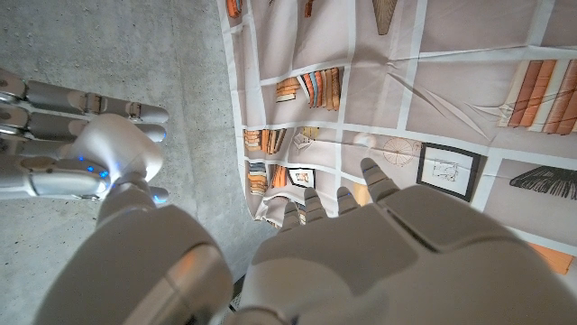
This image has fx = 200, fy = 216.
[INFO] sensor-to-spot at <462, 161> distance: 42.7 cm
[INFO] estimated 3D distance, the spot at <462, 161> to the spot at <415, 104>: 14.7 cm
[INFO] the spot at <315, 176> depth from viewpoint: 70.1 cm
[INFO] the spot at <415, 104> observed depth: 45.7 cm
